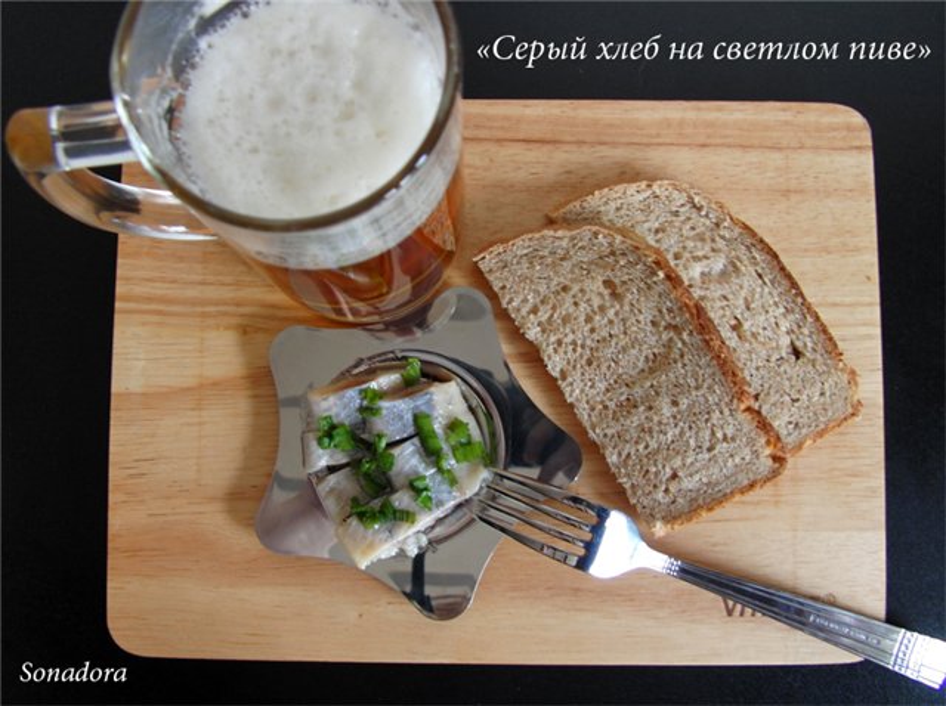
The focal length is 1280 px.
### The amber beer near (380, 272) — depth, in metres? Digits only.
0.434

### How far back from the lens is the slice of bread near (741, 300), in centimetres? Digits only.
50.3

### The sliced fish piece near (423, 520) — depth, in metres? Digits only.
0.474

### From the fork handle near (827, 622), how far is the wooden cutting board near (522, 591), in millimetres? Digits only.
117

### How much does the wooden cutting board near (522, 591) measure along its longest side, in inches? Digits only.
12.4

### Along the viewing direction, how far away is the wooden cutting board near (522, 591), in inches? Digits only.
19.6

